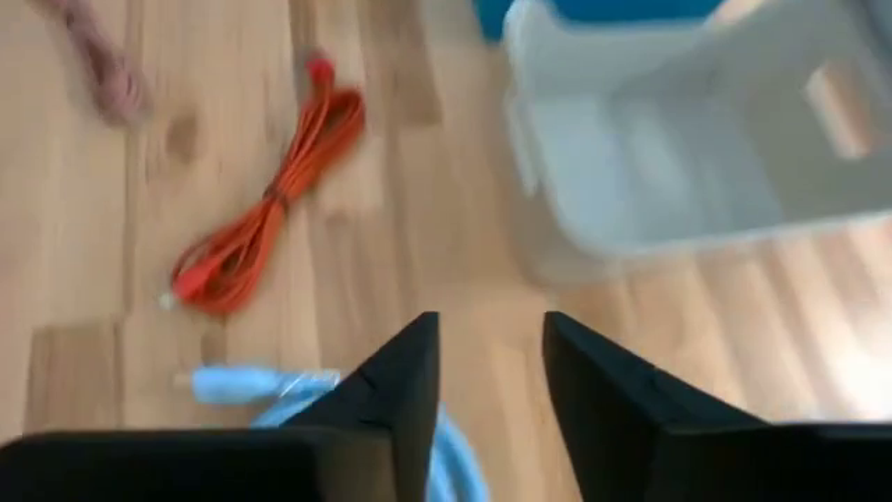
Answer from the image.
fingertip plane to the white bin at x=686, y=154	20.5 centimeters
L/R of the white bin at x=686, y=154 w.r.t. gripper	right
